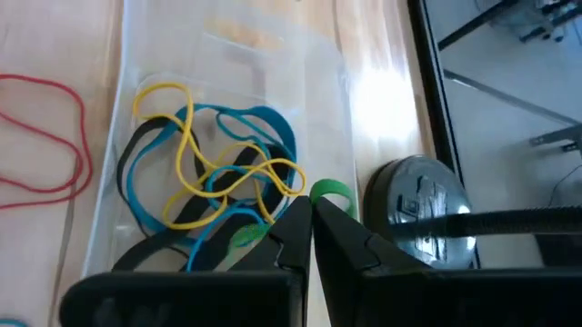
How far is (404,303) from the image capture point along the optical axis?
4.7 centimetres

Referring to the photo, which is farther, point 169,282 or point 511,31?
point 511,31

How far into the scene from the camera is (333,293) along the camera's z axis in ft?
0.271

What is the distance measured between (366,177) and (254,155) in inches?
5.46

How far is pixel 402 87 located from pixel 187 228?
12.12 inches

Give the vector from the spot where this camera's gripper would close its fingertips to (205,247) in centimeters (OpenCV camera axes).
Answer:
(-6.1, 3.3, 6.9)

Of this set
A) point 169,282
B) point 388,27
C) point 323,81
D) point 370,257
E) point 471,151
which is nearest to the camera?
point 169,282

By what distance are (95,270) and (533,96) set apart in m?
3.363

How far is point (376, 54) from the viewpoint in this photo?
361mm

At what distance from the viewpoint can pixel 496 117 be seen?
2234mm

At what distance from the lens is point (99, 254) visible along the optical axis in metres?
0.177

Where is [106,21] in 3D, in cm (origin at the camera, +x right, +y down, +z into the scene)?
(-13.4, -10.4, 21.6)

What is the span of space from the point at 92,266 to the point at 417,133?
0.342 metres

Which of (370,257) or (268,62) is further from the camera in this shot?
(268,62)

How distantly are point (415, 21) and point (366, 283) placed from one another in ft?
1.476

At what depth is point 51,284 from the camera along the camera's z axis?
16.3 centimetres

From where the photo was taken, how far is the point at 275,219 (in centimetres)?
20.5

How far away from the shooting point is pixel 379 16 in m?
0.384

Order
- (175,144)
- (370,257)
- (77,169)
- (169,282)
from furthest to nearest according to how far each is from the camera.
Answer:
1. (175,144)
2. (77,169)
3. (370,257)
4. (169,282)

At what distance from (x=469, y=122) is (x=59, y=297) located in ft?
7.649

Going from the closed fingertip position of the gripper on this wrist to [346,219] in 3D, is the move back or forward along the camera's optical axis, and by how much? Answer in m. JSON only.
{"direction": "back", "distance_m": 0.024}

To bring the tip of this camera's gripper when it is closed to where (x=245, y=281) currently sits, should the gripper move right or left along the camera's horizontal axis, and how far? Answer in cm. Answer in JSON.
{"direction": "left", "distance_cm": 1.6}

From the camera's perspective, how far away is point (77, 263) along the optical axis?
0.171m

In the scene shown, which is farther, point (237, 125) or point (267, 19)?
point (267, 19)

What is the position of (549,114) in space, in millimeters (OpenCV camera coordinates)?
(2418, -441, 2727)

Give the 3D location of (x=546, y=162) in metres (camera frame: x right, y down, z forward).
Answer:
(2.133, -0.002, 2.439)

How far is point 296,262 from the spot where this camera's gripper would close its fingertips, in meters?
0.049
